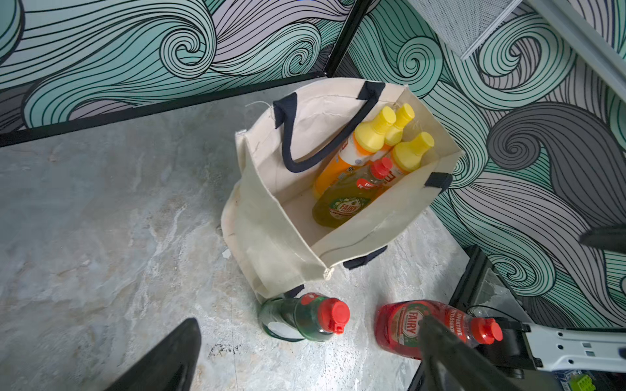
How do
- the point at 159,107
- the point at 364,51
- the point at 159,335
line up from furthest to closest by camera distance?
the point at 364,51 > the point at 159,107 > the point at 159,335

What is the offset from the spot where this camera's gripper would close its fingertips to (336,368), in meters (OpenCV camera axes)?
(0.049, 0.228, 0.290)

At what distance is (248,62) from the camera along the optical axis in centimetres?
56.1

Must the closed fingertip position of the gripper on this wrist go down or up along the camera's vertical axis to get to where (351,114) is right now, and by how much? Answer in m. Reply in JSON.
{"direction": "up", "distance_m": 0.187}

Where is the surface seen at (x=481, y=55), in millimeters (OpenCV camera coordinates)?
(405, -317, 514)

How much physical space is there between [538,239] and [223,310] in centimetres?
78.4

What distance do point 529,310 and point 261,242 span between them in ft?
2.87

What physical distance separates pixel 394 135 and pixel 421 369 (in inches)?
17.44

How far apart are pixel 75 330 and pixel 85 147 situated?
0.27 m

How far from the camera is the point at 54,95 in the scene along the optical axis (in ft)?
1.17

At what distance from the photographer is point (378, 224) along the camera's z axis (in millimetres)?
267

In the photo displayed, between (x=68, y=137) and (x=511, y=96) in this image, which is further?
(x=511, y=96)

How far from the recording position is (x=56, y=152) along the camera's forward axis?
0.35 metres

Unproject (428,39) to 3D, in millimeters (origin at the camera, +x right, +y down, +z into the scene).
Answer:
(313, -392, 572)

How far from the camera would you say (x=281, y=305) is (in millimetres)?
284

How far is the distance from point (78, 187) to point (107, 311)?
0.19 metres

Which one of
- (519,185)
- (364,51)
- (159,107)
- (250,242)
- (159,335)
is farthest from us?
(364,51)

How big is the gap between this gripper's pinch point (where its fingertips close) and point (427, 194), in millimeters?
278

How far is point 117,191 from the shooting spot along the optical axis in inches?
14.36

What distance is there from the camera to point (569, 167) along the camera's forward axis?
0.49m

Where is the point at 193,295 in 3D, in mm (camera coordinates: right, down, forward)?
(-182, 141, 347)

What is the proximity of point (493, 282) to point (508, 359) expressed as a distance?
1.112 feet

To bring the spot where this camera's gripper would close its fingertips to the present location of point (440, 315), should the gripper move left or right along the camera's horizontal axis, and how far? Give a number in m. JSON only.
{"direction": "right", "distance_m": 0.211}

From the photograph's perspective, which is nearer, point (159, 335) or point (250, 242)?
point (250, 242)

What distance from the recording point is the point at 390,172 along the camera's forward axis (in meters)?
0.39

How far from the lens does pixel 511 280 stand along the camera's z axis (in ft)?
2.18
